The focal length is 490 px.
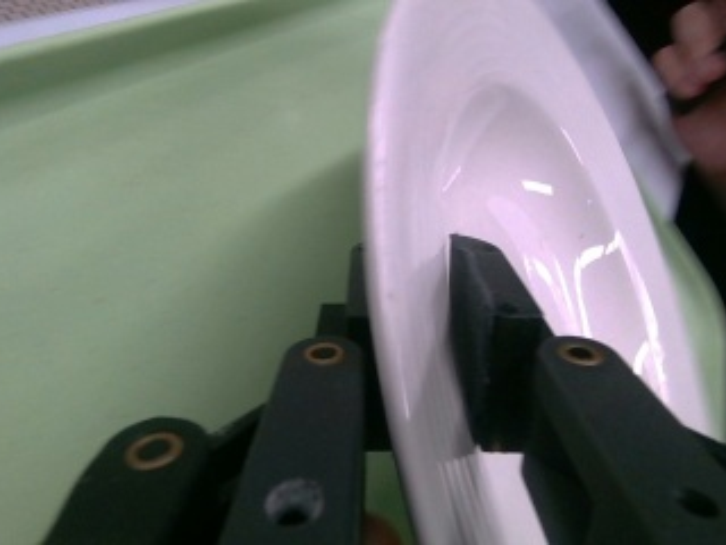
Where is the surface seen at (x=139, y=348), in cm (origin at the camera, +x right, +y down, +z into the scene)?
(-4.6, 1.6, 10.2)

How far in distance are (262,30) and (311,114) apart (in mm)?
30

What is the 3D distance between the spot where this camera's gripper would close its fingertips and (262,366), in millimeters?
40

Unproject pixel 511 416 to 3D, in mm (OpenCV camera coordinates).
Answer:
(24, 23, 79)

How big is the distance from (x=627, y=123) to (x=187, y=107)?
33.0 cm

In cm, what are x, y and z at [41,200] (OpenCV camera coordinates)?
(-6.5, -1.5, 10.0)

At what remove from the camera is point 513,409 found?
0.258 ft

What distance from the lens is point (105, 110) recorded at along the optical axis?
115 mm

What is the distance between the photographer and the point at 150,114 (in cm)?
12.2

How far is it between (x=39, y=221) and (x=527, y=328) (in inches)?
3.75

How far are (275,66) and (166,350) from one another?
0.312ft

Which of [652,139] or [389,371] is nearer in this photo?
[389,371]

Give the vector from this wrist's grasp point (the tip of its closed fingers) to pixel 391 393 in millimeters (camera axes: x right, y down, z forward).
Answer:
(-8, 12, -39)

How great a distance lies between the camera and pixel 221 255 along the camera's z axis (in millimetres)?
121

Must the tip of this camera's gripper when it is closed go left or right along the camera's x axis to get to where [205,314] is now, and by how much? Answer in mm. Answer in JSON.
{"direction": "left", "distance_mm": 48}

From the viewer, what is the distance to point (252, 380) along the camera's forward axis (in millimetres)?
115

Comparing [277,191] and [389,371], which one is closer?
[389,371]

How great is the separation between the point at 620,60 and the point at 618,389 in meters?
0.419

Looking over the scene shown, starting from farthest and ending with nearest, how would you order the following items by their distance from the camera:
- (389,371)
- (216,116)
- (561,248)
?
(561,248) → (216,116) → (389,371)

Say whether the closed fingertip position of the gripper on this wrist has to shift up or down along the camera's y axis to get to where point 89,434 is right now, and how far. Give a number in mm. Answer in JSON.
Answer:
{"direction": "down", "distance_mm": 24}

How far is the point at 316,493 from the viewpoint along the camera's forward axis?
0.050 meters

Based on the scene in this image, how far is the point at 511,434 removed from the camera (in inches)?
3.17

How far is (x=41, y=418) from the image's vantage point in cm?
8.8

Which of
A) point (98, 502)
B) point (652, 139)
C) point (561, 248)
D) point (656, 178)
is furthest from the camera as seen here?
point (652, 139)

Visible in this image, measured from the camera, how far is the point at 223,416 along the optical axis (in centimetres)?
10.8

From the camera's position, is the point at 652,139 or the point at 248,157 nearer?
the point at 248,157

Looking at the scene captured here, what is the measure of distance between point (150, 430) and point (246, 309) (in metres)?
0.060
